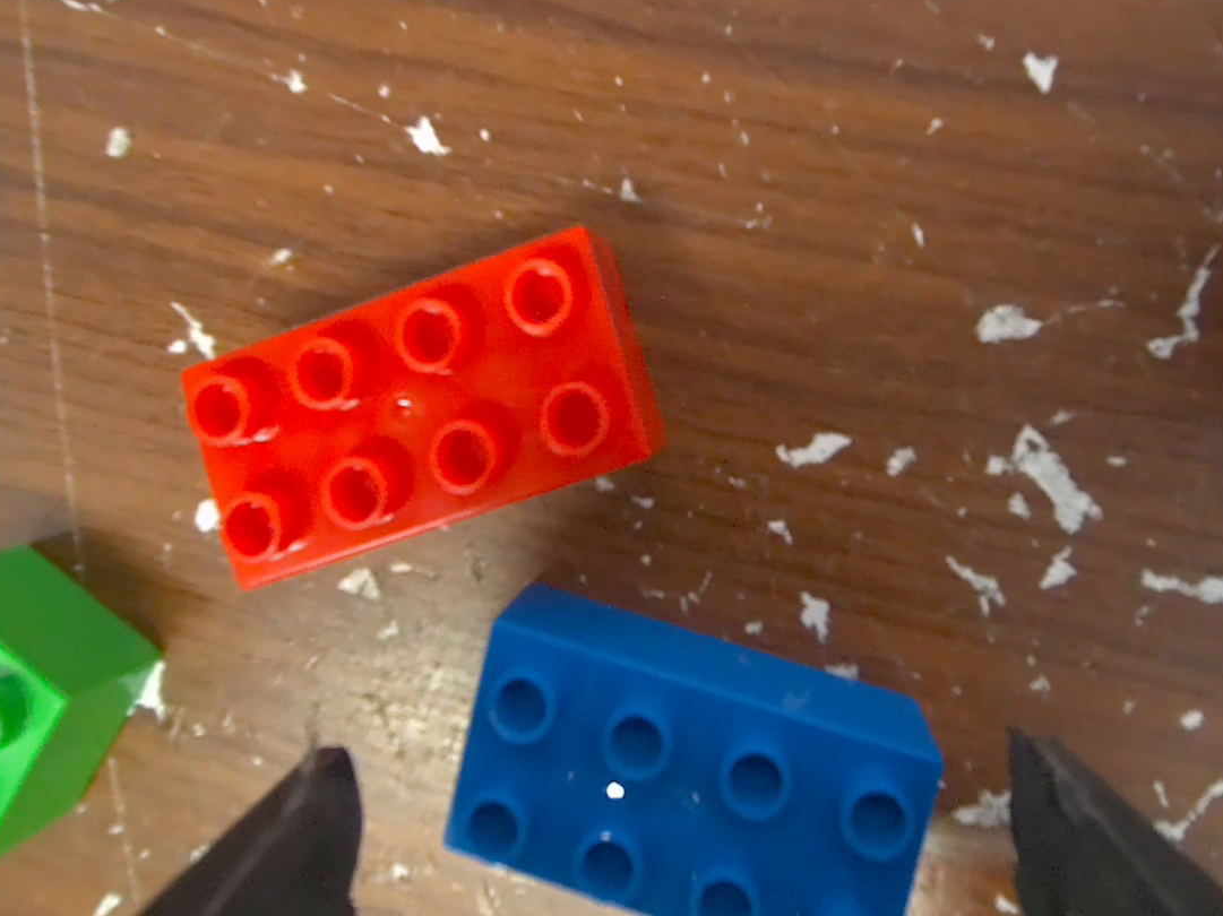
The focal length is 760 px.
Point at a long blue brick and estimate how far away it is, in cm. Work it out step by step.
Position in the image: (695, 804)
Edge pixels: (471, 718), (919, 855)
Size in the image = √((919 - 471)² + (855 - 718)²) = 468 px
True size ≈ 5.9 cm
Distance from the camera = focal length × true size / size in the image = 760 × 5.9 / 468 = 9.6 cm
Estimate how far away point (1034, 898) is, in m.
0.084
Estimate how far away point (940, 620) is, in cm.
11.7
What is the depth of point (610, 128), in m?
0.123
